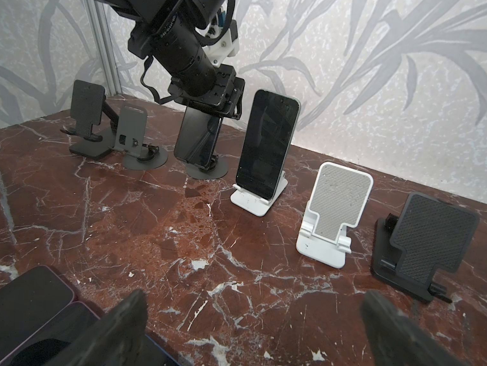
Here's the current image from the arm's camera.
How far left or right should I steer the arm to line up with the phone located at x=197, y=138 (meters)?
0.100 m to the left

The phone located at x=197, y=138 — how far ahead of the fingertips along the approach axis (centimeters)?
30.3 cm

